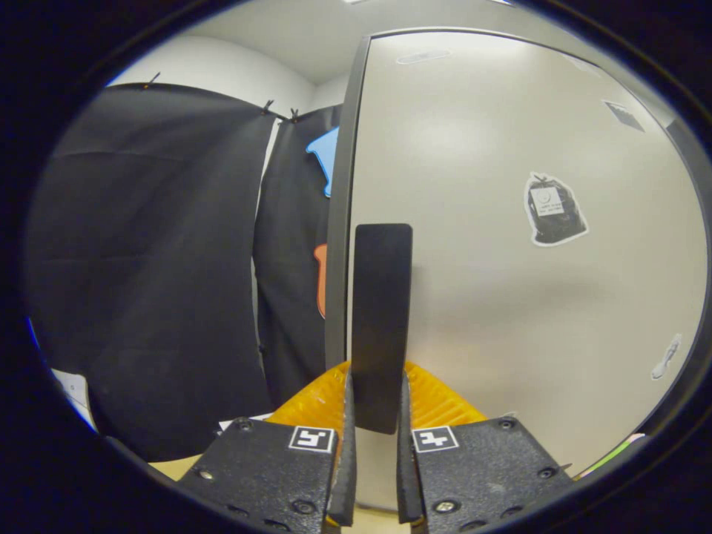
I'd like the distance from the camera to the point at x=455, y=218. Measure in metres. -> 0.142 m, roughly.
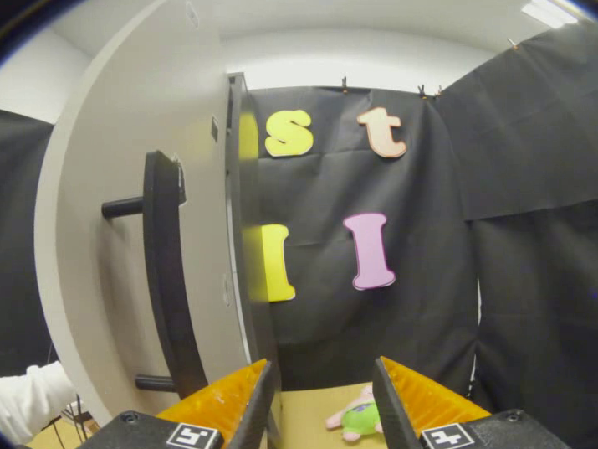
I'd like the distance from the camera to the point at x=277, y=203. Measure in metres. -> 1.036 m, roughly.
